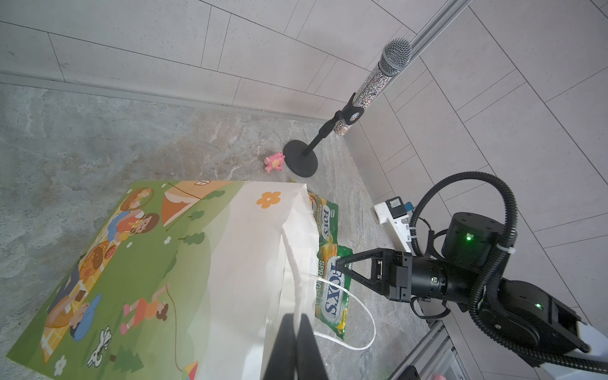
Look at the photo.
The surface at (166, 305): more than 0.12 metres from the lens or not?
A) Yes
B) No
A) Yes
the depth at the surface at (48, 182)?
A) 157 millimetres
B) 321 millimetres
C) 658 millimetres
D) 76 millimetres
B) 321 millimetres
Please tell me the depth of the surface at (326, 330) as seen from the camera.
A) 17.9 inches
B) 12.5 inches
A) 17.9 inches
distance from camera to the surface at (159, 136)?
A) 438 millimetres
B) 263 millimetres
A) 438 millimetres
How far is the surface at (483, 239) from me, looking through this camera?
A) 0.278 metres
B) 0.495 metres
A) 0.278 metres
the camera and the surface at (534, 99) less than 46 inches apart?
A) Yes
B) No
A) Yes
